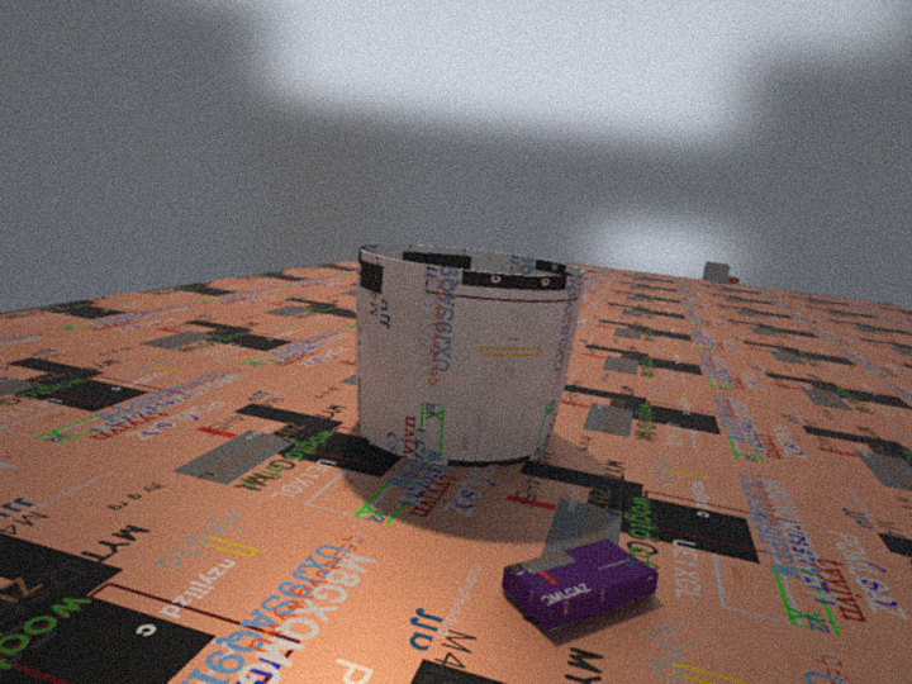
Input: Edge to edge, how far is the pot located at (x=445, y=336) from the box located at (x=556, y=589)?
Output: 9.2 cm.
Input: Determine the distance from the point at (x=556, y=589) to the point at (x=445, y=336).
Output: 13.9 cm.
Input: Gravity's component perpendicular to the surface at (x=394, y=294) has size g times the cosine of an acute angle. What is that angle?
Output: 89°.
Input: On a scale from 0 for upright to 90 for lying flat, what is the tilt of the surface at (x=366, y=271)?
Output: 0°.
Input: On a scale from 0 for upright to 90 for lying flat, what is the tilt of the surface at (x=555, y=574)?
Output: 90°.
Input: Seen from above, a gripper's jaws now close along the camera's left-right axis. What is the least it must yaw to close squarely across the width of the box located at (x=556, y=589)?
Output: 56°.
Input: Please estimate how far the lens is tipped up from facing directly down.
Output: 77°.
